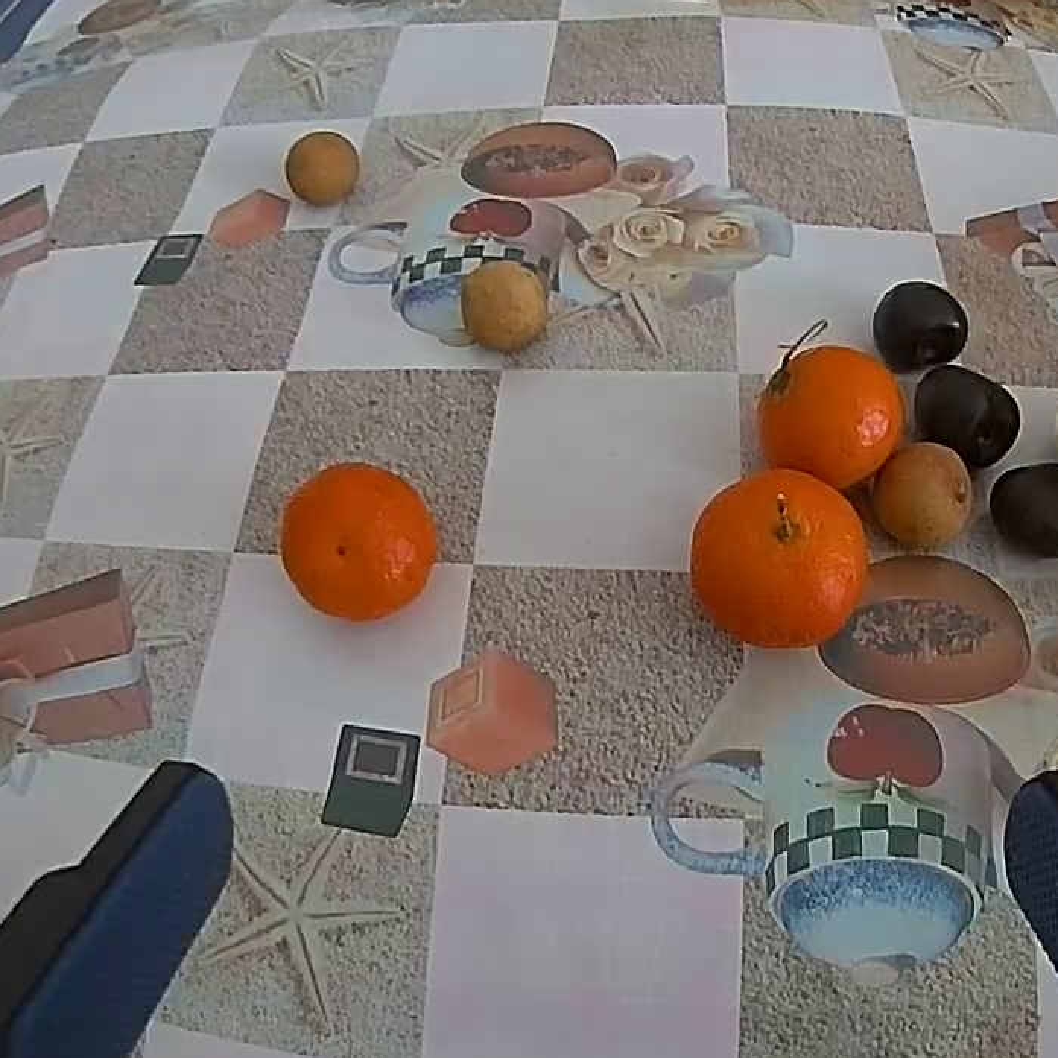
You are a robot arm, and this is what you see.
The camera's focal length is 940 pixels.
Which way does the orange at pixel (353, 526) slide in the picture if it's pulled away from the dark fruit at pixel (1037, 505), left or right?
Left
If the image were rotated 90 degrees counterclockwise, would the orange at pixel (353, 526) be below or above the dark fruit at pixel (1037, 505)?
Below
